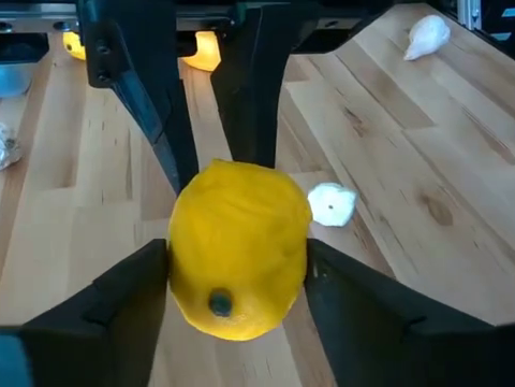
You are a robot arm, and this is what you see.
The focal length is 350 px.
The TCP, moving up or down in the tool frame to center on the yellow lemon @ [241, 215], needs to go 1.9 cm up.
